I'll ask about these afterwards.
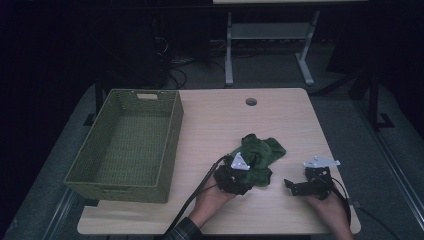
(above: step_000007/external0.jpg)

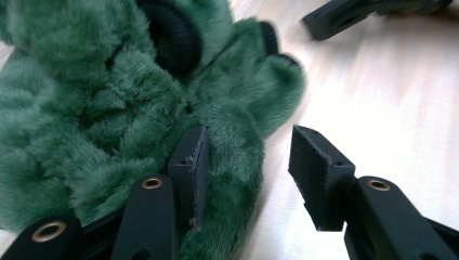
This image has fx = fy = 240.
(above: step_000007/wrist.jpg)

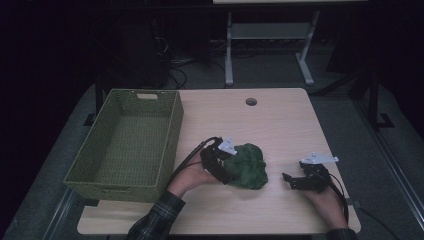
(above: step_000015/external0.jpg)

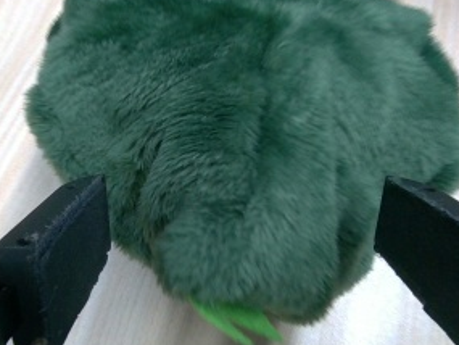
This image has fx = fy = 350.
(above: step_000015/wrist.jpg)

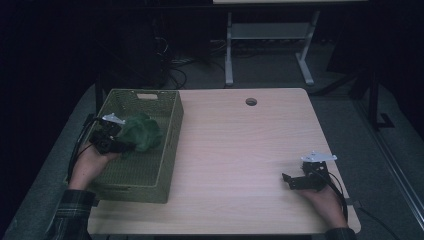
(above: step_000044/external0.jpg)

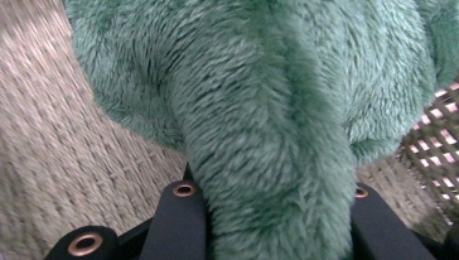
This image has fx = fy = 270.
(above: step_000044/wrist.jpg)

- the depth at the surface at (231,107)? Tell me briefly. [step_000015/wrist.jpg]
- Estimated at 108 millimeters.
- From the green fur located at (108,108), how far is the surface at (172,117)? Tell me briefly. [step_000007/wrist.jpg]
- Looks like 31 millimeters.
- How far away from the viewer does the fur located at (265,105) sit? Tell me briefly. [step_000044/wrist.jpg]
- The depth is 65 millimeters.
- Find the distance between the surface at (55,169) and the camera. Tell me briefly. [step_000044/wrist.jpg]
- The surface at (55,169) sits about 204 millimeters away.
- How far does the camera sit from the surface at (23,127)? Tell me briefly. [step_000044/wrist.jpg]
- I'd say 212 millimeters.
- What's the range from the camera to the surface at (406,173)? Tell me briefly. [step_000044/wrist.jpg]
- 205 millimeters or so.
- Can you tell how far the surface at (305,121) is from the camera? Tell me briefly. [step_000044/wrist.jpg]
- I'd estimate 65 millimeters.
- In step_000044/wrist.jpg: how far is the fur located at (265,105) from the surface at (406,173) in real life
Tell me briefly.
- It's about 191 millimeters.
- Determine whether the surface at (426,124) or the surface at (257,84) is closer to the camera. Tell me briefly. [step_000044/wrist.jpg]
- Looks like the surface at (257,84).
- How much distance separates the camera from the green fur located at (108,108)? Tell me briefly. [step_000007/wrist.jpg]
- 105 millimeters, roughly.
